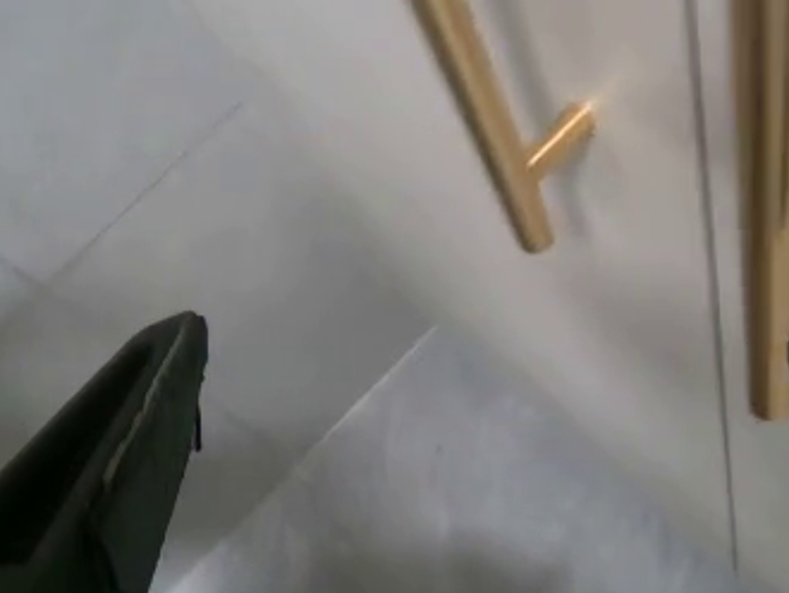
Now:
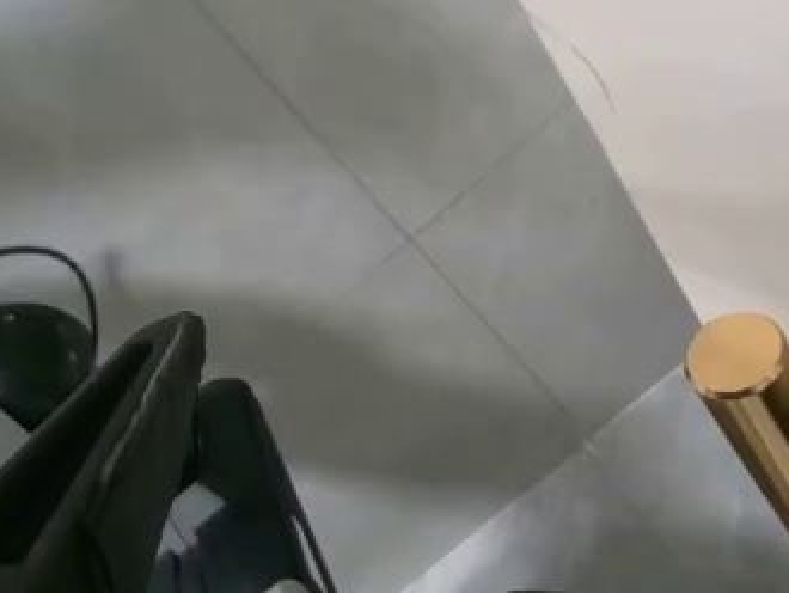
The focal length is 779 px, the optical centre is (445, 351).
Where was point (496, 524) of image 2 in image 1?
[206, 568]
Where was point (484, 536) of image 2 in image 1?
[193, 583]
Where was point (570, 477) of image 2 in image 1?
[281, 506]
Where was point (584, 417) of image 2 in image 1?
[291, 442]
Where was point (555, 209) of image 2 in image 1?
[216, 241]
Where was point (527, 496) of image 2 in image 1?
[237, 532]
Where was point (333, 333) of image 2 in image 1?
out of view
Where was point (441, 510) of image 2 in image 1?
hidden
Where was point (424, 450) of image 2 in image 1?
hidden
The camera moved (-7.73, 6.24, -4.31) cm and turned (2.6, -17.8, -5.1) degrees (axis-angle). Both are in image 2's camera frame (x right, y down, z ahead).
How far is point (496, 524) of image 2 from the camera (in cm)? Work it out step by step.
Match in image 1: (206, 568)
Lens distortion: small
Without the rotation = (206, 568) rotated by (-2.6, 17.8, 5.1) degrees = (434, 585)
Parallax in x = 434 - 496 = -62 px
Pixels from centre = 434 - 445 = -11 px
Depth = (focal length * move right - pixels from centre * move ahead) / parallax = (779 * (-7.73) - (-11) * (-4.31)) / (-62) = (-6021.67 - 47.41) / (-62) = -6069.08 / (-62) = 97.9 cm
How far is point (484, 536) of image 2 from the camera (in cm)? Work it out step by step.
Match in image 1: (193, 583)
Lens distortion: small
Without the rotation = (193, 583) rotated by (-2.6, 17.8, 5.1) degrees = (421, 597)
Parallax in x = 421 - 484 = -63 px
Pixels from centre = 421 - 445 = -24 px
Depth = (focal length * move right - pixels from centre * move ahead) / parallax = (779 * (-7.73) - (-24) * (-4.31)) / (-63) = (-6021.67 - 103.44) / (-63) = -6125.11 / (-63) = 97.2 cm
